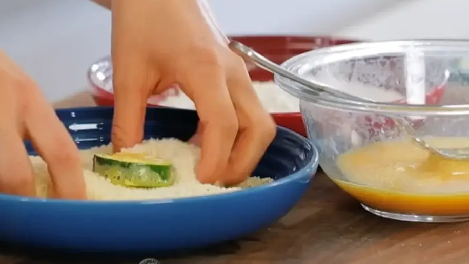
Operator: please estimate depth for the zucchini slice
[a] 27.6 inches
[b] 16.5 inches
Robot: [a] 27.6 inches
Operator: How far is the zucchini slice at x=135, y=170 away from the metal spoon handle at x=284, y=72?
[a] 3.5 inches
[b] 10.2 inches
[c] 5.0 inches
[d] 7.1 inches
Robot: [c] 5.0 inches
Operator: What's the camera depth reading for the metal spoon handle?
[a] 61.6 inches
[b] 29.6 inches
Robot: [b] 29.6 inches
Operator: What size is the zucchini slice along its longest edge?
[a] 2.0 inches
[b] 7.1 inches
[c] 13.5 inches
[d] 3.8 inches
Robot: [a] 2.0 inches
